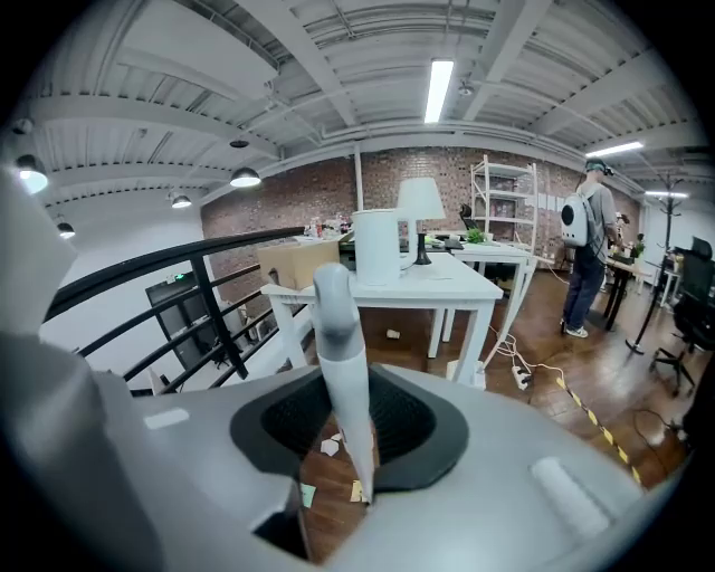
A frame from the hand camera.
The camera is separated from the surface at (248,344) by 202.6in.
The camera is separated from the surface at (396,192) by 115.6in.
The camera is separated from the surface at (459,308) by 18.2in.
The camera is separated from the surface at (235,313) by 201.3in.
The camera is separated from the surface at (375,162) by 111.1in.
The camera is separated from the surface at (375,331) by 60.0in.
